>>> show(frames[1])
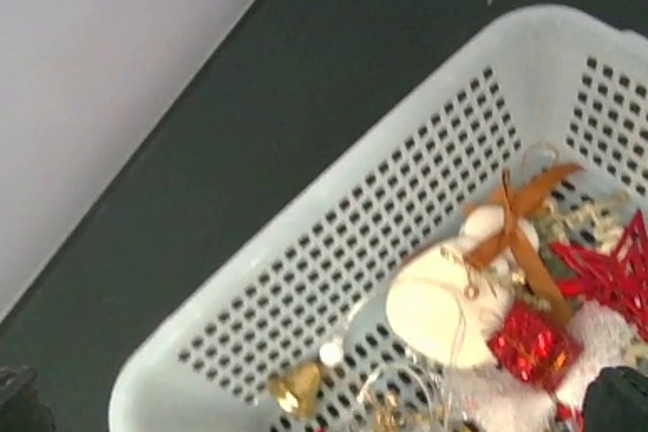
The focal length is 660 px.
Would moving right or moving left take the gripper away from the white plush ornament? left
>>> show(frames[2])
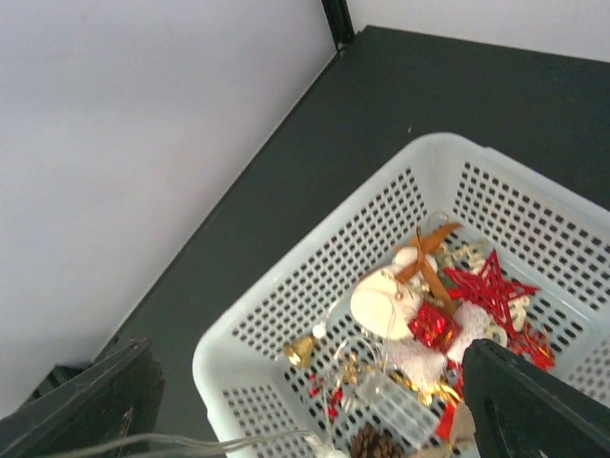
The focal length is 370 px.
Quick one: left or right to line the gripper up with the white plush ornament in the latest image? right
